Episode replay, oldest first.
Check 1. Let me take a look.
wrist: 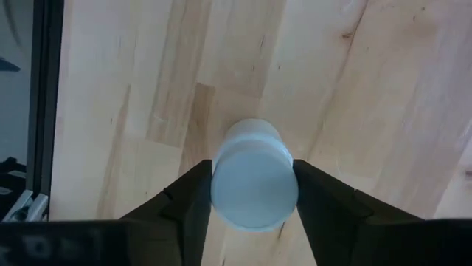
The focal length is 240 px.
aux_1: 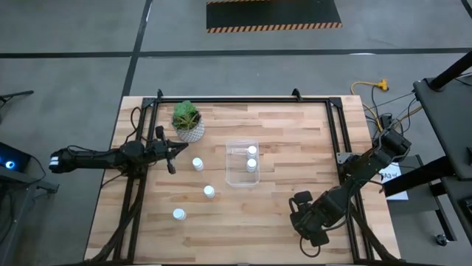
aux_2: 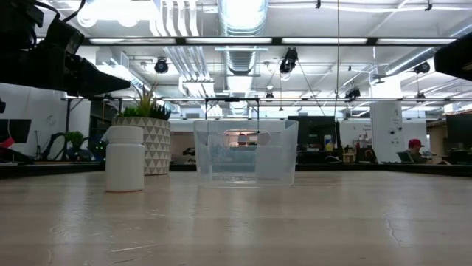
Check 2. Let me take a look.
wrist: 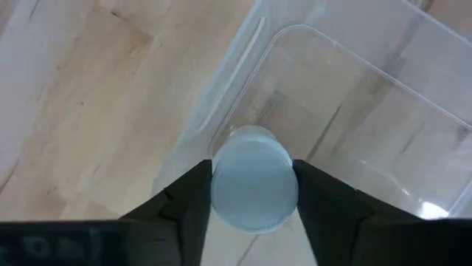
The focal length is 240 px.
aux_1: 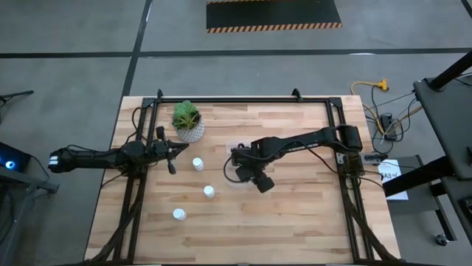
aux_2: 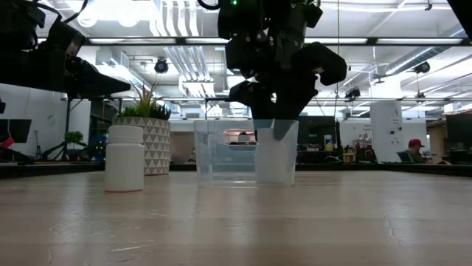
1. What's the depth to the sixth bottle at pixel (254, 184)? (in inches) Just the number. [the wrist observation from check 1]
3.8
